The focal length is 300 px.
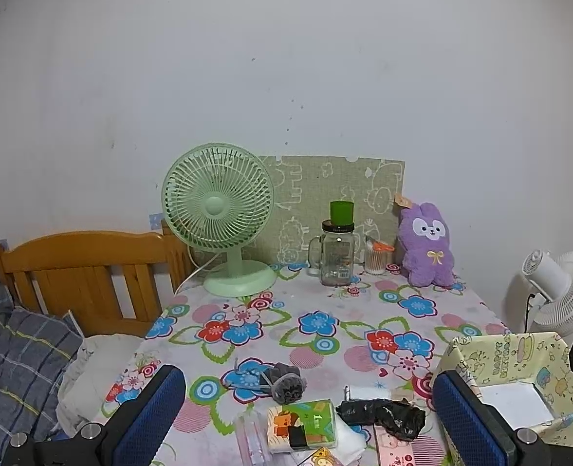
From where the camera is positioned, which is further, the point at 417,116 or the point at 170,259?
the point at 170,259

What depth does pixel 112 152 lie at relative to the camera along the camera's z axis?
72.4cm

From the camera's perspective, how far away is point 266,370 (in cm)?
36.7

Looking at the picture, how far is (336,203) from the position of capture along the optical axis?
0.629m

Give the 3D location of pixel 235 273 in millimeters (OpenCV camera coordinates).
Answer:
(-118, 92, 678)

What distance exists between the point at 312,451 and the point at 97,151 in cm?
88.2

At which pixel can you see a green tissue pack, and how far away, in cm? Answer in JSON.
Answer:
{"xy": [302, 427], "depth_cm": 25.7}

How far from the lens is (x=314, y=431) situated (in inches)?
9.83

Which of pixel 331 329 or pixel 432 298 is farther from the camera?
pixel 432 298

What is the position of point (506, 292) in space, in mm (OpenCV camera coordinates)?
(740, 173, 797)

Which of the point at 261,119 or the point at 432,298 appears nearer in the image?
the point at 432,298

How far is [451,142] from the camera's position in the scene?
0.690 meters

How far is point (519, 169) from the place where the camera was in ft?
2.256

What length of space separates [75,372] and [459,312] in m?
0.950

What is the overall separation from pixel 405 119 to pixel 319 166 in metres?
0.258

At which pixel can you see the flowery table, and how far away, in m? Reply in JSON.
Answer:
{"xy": [343, 327], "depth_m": 0.505}

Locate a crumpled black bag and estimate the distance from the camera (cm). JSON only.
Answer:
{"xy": [382, 417], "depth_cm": 27.2}

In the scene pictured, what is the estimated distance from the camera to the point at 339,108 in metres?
0.688

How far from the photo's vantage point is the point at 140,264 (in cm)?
78.2

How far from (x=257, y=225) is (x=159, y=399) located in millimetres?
495
